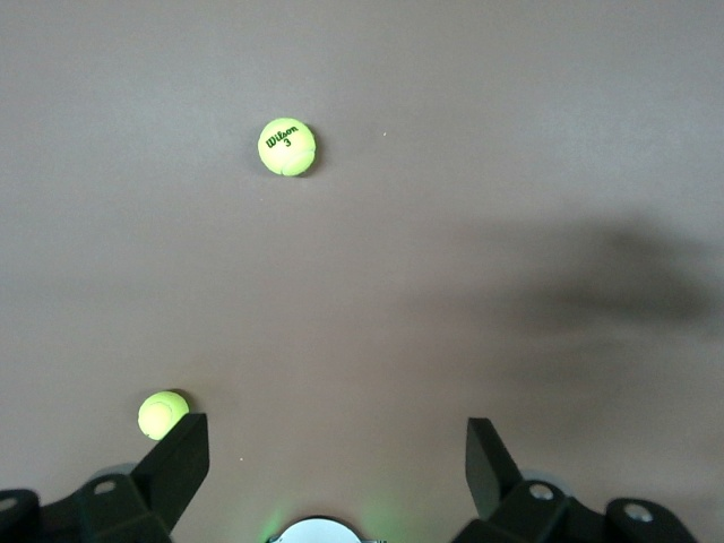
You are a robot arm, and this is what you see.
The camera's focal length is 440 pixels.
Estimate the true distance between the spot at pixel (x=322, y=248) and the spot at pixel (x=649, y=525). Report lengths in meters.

About 0.533 meters

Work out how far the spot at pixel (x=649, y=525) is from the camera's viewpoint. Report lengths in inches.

About 3.6 inches

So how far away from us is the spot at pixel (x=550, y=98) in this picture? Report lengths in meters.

About 0.551 meters

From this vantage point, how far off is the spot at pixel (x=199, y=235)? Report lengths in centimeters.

About 60.4 centimeters

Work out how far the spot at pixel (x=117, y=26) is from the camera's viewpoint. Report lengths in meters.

About 0.544 meters

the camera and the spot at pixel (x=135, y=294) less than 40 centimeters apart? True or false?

False

